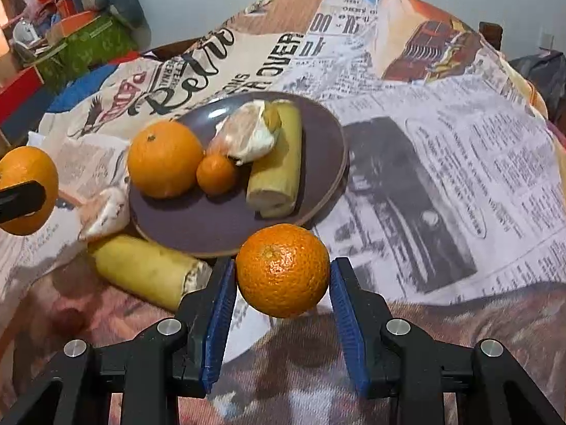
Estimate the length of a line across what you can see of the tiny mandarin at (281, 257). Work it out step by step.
Physical size ≈ 3.3 cm
Opposite edges: (276, 225), (291, 316)
Size in the image = √((291 - 276)² + (316 - 225)²) = 92 px
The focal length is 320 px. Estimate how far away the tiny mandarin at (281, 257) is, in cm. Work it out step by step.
Depth = focal length · physical size / size in the image = 320 · 3.3 / 92 = 11.5 cm
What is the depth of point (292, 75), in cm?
42.0
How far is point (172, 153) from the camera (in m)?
0.236
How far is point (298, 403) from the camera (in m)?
0.137
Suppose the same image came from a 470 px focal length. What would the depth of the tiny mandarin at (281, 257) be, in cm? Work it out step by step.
Depth = focal length · physical size / size in the image = 470 · 3.3 / 92 = 16.9 cm
